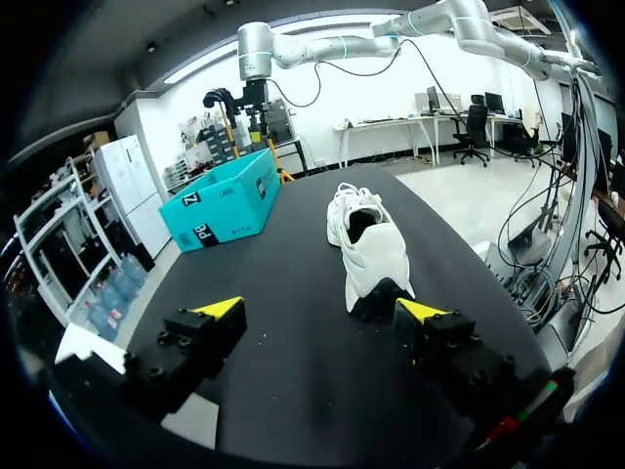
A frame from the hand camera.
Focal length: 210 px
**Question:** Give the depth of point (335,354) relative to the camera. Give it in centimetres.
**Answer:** ~21.0 centimetres.

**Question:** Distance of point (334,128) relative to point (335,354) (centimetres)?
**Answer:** ~305.4 centimetres.

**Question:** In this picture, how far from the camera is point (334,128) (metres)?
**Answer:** ~2.777 metres.

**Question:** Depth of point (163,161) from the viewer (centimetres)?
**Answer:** ~287.0 centimetres.

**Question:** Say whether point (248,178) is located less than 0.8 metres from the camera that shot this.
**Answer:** Yes.

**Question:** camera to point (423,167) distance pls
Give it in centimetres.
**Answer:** ~265.3 centimetres.

